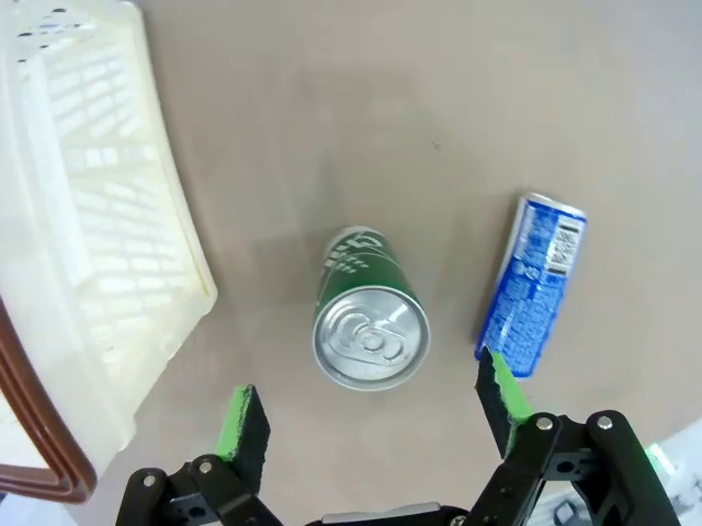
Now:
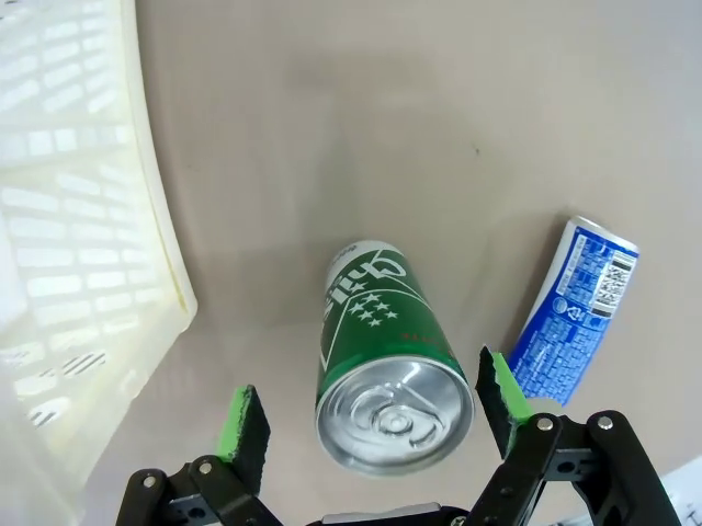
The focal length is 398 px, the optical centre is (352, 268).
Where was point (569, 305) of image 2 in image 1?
[526, 266]
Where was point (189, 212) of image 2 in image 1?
[206, 214]
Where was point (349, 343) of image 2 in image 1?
[333, 286]
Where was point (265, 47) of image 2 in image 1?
[259, 76]
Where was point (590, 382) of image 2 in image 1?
[567, 344]
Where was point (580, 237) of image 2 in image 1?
[530, 208]
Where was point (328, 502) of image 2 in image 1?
[339, 471]
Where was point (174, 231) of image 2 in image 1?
[194, 231]
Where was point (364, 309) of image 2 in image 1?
[346, 265]
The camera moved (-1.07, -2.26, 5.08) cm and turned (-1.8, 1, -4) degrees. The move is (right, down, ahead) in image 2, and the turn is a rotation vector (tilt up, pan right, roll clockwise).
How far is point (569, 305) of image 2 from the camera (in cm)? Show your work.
In image 1: (526, 266)
Lens distortion: too large to triangulate
Estimated depth ≈ 20.9 cm
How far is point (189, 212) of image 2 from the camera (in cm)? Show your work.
In image 1: (206, 214)
Lens distortion: too large to triangulate
Estimated depth ≈ 23.0 cm
